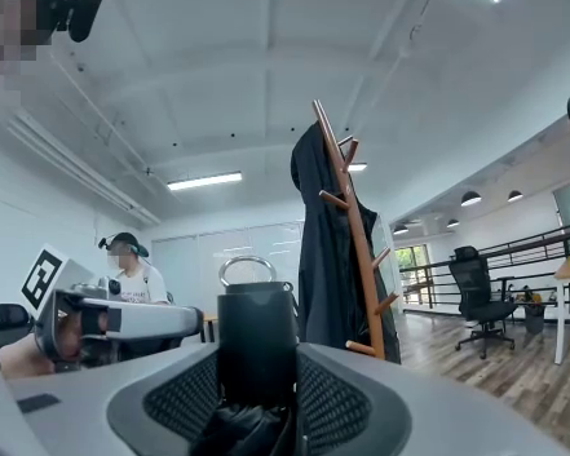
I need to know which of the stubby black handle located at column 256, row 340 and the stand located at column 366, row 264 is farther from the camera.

The stand

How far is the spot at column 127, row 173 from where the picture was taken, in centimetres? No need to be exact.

295cm

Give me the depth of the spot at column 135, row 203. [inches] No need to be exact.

111in

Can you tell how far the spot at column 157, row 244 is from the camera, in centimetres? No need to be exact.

369cm

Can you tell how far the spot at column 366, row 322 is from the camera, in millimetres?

473mm

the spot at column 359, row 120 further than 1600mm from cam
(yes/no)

Yes

